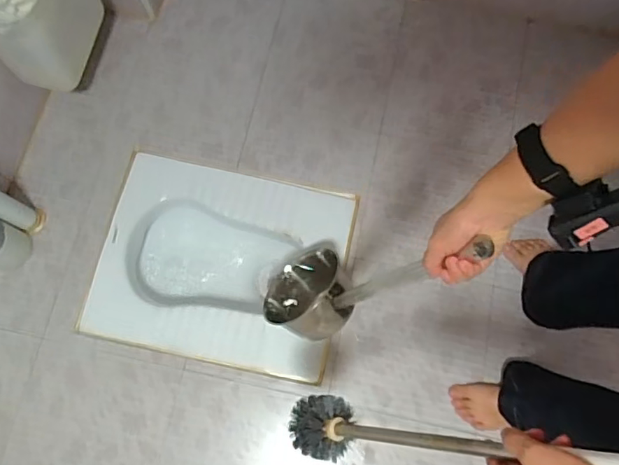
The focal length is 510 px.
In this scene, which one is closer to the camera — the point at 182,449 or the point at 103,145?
the point at 182,449

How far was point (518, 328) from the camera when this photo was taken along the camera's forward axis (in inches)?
41.64

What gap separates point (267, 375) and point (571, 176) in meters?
0.769

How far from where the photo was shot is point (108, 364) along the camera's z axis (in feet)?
3.401

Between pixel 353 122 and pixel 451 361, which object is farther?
pixel 353 122

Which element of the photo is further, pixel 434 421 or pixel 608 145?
pixel 434 421

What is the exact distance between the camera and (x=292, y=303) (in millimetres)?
1033

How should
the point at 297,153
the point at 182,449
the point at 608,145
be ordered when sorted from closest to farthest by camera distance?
the point at 608,145 < the point at 182,449 < the point at 297,153

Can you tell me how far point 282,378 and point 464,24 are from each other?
1040 millimetres

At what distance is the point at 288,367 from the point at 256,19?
3.097 ft

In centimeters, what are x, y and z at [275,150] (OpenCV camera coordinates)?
(-7.8, -19.1, 118.3)

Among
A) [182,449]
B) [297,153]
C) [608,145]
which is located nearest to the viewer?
[608,145]

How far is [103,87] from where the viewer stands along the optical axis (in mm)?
1208

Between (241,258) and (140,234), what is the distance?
0.246 metres

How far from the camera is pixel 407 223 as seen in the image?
3.727ft

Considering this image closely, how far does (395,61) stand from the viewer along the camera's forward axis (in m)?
1.302

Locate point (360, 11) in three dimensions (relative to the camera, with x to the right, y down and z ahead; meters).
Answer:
(0.140, -0.607, 1.400)

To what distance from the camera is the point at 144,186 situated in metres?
1.121

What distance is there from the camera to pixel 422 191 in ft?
3.845

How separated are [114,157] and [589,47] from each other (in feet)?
3.896

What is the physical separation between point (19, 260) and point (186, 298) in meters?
0.360

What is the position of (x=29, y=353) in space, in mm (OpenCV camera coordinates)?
(-571, 246, 1039)

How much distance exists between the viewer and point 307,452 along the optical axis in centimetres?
65.5
